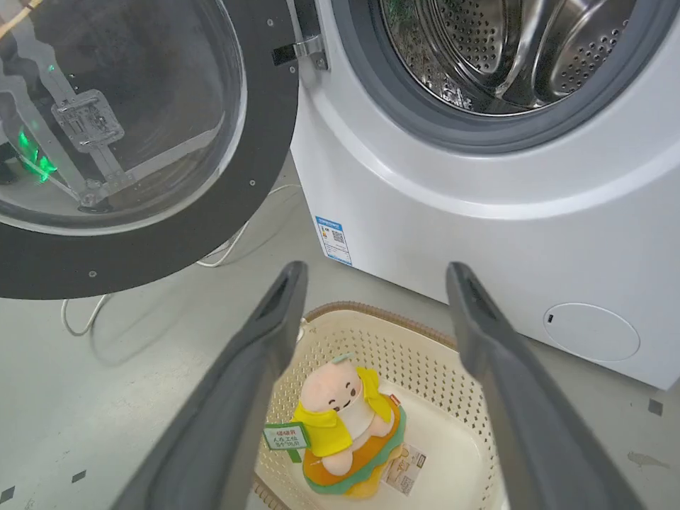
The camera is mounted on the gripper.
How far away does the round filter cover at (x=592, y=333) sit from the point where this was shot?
It's roughly 429 millimeters from the lens.

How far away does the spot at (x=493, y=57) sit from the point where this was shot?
It's roughly 647 millimeters from the lens.

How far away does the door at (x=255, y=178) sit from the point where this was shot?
It's roughly 495 millimeters from the lens.

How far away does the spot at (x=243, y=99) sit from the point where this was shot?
It's roughly 434 millimeters from the lens.

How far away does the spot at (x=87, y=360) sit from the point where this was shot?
It's roughly 734 millimeters from the lens.

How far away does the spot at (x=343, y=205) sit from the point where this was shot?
It's roughly 597 millimeters from the lens.

